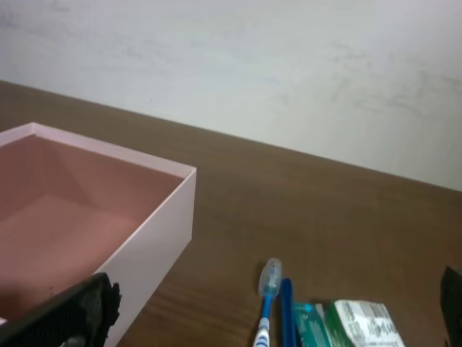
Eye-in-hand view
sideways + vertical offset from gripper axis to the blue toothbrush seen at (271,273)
right: 0.5 centimetres, down: 14.7 centimetres
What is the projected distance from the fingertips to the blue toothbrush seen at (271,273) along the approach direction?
roughly 17.2 centimetres
